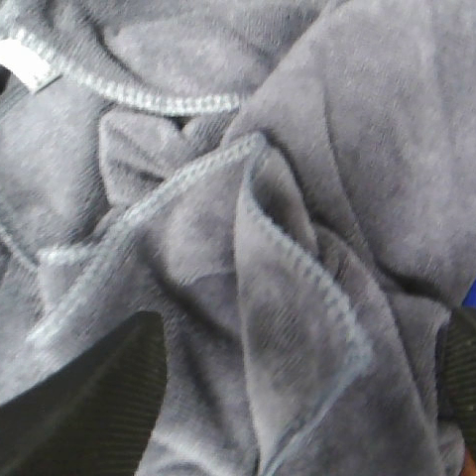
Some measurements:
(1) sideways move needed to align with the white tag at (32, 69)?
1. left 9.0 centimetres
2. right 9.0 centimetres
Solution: 1
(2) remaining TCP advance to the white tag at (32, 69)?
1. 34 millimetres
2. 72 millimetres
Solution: 2
